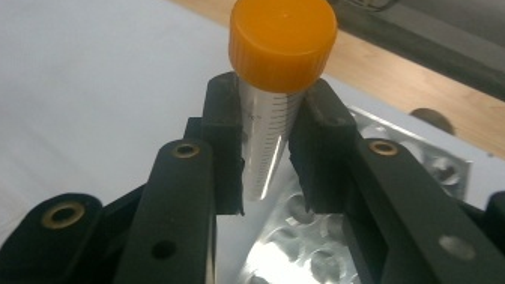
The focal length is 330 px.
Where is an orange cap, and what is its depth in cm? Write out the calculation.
Location: (283, 17)
Edges: (231, 34), (334, 40)
Apparent span = √((334 - 231)² + (40 - 34)²) = 103 px
True span ≈ 1.8 cm
Depth = focal length × true span / apparent span = 330 × 1.8 / 103 = 5.8 cm
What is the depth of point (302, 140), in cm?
8.5
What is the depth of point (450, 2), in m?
1.66
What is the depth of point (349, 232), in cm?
7.3
